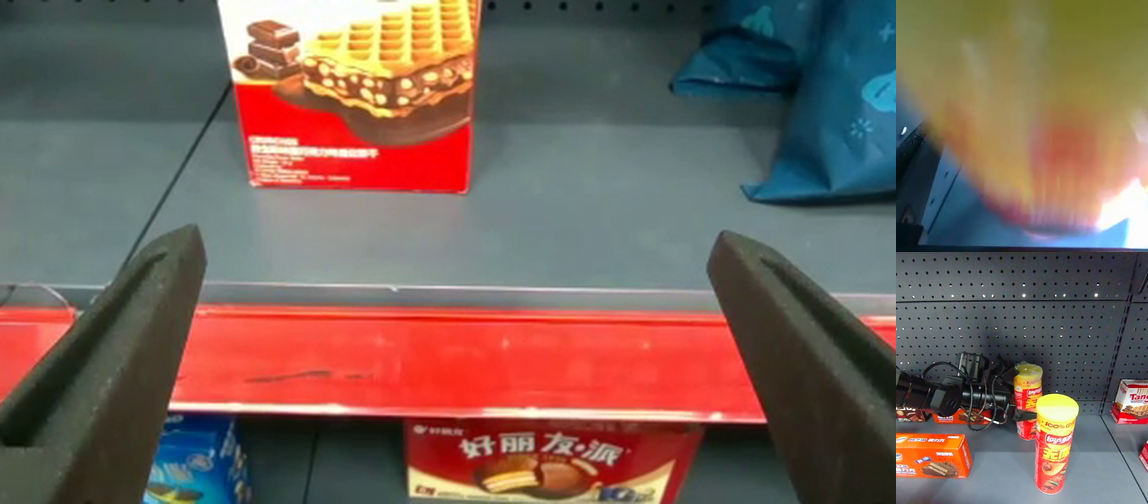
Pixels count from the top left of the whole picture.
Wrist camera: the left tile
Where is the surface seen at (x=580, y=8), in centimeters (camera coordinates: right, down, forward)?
(8.9, -16.5, 46.1)

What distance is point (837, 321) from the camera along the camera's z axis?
10.1cm

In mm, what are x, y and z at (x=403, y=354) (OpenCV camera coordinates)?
(-17, 37, 239)

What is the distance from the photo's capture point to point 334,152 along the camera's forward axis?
0.896 ft

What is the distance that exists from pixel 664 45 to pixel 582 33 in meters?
0.054

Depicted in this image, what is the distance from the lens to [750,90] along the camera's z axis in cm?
39.4

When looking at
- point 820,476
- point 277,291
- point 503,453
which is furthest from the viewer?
point 503,453

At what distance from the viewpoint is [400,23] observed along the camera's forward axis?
0.240 metres

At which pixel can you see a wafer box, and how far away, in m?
(347, 46), 0.245 m

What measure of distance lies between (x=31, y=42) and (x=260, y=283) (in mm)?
312

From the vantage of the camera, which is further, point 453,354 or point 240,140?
point 240,140

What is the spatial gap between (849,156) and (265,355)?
0.245 m

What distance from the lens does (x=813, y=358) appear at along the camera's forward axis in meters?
0.094

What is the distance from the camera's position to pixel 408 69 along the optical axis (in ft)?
0.825

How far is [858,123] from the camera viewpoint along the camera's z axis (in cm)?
27.7

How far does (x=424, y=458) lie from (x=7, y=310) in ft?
1.388

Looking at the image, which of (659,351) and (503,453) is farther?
(503,453)

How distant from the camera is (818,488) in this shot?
9.3 centimetres
